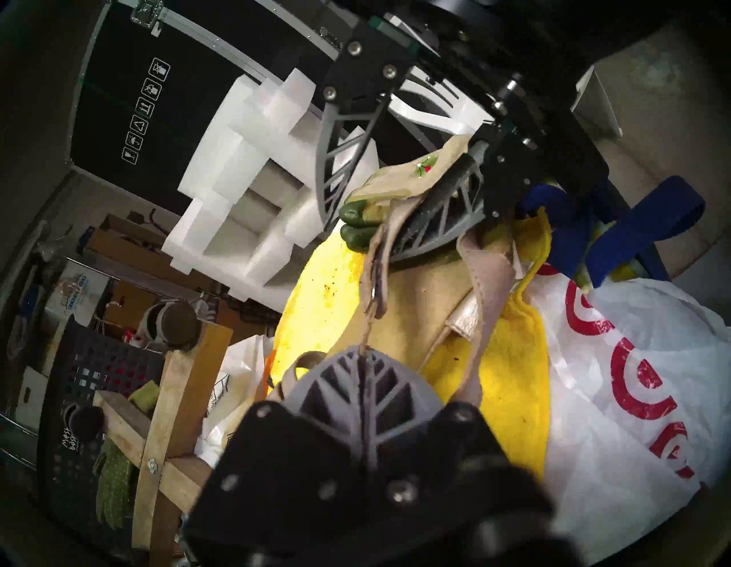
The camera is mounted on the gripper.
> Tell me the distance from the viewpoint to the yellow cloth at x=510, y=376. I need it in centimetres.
~14.6 cm
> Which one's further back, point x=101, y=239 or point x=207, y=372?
Point x=101, y=239
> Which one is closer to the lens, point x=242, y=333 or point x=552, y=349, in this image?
Point x=552, y=349
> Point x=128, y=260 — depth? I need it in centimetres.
~208.6 cm
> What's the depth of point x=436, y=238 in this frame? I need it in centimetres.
~13.8 cm
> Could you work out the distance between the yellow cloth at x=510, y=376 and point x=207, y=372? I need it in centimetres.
~28.9 cm
